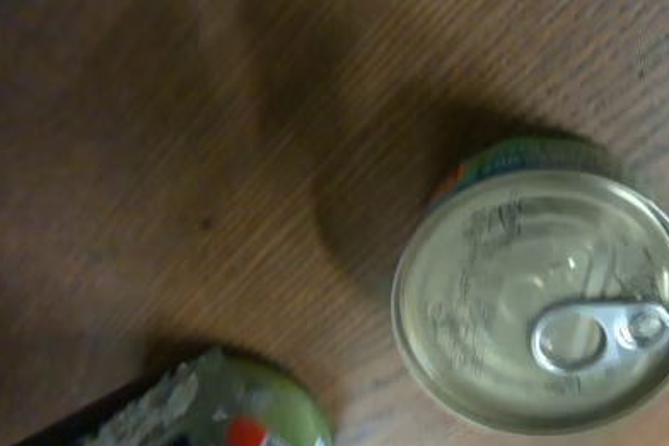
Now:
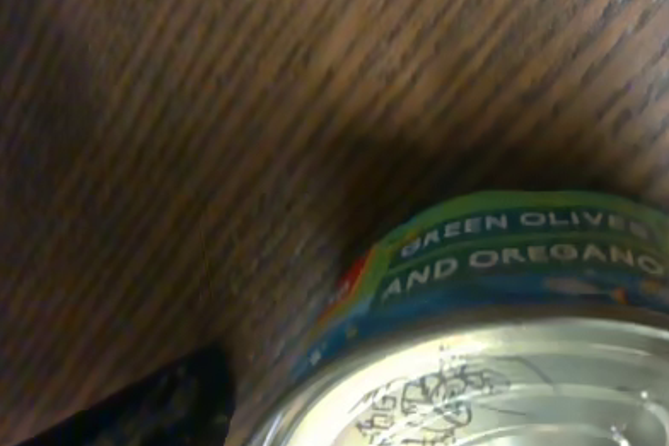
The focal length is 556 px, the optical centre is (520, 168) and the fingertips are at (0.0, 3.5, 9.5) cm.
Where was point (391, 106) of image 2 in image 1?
[480, 89]
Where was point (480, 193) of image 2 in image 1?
[524, 138]
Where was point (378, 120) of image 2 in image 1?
[472, 95]
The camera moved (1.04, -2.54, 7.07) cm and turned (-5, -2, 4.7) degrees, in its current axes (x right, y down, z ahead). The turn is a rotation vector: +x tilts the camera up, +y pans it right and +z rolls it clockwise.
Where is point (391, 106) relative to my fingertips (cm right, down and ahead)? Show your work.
Same point in image 1: (480, 89)
Lens distortion: small
Corrected for the turn = (480, 89) rotated by (5, 2, -4.7) degrees = (491, 42)
Shift in x = 491 - 391 = 100 px
Pixels from centre = 491 - 520 = -29 px
Depth = (focal length * move right - pixels from centre * move ahead) / shift = (556 * 1.04 - (-29) * 7.07) / 100 = (578.24 - (-205.03)) / 100 = 783.27 / 100 = 7.8 cm
Right of the camera = (x - centre x) * depth / focal length = (391 - 520) * 7.8 / 556 = -1.8 cm
Down from the camera = (y - centre y) * depth / focal length = (106 - 168) * 7.8 / 556 = -0.9 cm
Offset = (right, down, depth) - fingertips = (-1.8, -0.9, 7.8) - (0.0, 3.5, 9.5) = (-1.8, -4.4, -1.7) cm
Between the fingers? no
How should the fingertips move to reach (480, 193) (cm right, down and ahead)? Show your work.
Same point in image 1: (524, 138)
Lens distortion: small
Corrected for the turn = (524, 138) rotated by (5, 2, -4.7) degrees = (539, 88)
Shift in y = 88 - 193 = -105 px
Pixels from centre = 88 - 168 = -80 px
Depth = (focal length * move down - pixels from centre * move ahead) / shift = (556 * (-2.54) - (-80) * 7.07) / (-105) = (-1412.24 - (-565.6)) / (-105) = -846.64 / (-105) = 8.1 cm
Right of the camera = (x - centre x) * depth / focal length = (480 - 520) * 8.1 / 556 = -0.6 cm
Down from the camera = (y - centre y) * depth / focal length = (193 - 168) * 8.1 / 556 = 0.4 cm
Offset = (right, down, depth) - fingertips = (-0.6, 0.4, 8.1) - (0.0, 3.5, 9.5) = (-0.6, -3.1, -1.4) cm
Between the fingers? no
